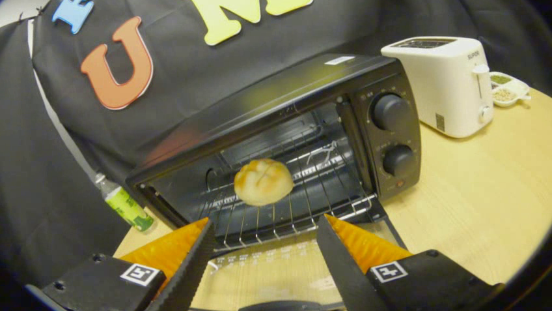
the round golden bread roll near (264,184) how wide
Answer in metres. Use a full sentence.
For the round golden bread roll near (264,184), the width is 0.063 metres.
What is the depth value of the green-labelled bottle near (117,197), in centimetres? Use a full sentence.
The z-distance from the camera to the green-labelled bottle near (117,197) is 37.5 centimetres.
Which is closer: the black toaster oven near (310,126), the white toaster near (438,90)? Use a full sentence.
Weighing the black toaster oven near (310,126) against the white toaster near (438,90) for camera distance, the nearer is the white toaster.
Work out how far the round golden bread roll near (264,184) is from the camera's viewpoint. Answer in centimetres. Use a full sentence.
The round golden bread roll near (264,184) lies at roughly 22.0 centimetres from the camera.
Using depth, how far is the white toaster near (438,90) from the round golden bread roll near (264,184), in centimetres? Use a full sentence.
Going straight from the white toaster near (438,90) to the round golden bread roll near (264,184) covers 28.7 centimetres.
